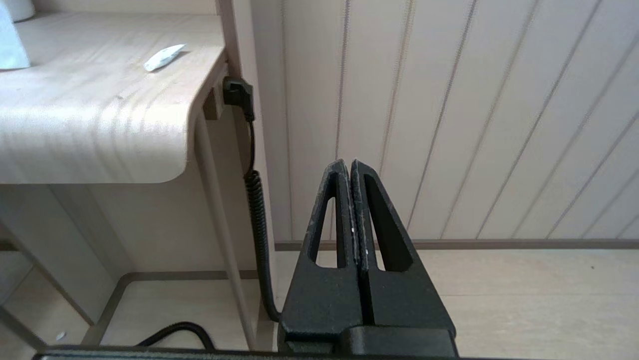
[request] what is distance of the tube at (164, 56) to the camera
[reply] about 0.362 m
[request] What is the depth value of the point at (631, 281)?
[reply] about 0.931 m
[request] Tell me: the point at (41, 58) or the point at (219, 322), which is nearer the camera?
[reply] the point at (41, 58)
